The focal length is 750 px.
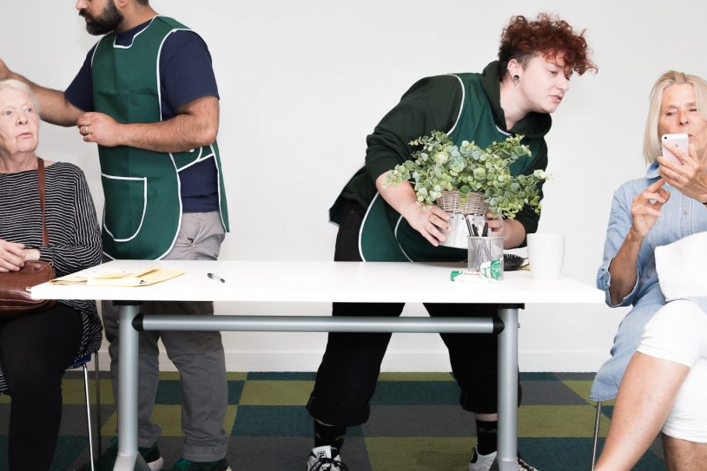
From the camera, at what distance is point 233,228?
3.58m

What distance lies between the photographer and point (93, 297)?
152 cm

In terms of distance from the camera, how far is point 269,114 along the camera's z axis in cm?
353

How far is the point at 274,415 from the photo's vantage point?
3.00 meters

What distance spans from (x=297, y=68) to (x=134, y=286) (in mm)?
2176

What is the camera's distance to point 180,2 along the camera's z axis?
3.46 m

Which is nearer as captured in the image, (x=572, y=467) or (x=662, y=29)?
(x=572, y=467)

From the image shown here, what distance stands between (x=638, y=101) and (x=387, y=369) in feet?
5.86

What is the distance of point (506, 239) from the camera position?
206cm

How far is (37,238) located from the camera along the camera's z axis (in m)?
2.08

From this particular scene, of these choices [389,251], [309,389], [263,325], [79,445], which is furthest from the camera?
[309,389]

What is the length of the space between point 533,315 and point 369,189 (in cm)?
189

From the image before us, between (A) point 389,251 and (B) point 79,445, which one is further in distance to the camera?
(B) point 79,445

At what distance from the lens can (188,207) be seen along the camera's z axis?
230 cm

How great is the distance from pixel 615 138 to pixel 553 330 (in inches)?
38.8

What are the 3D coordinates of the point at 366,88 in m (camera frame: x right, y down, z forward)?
(0.06, -0.70, 3.55)

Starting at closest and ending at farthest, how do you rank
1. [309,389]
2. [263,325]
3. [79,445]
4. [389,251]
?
[263,325] < [389,251] < [79,445] < [309,389]

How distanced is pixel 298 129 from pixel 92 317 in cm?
171

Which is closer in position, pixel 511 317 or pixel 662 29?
pixel 511 317

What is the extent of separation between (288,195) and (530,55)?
1.77 metres

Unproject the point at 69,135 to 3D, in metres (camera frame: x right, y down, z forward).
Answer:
(-1.32, -0.47, 3.47)

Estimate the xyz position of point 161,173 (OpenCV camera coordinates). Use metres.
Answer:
(-0.58, -0.19, 2.26)

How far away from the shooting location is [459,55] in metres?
3.57
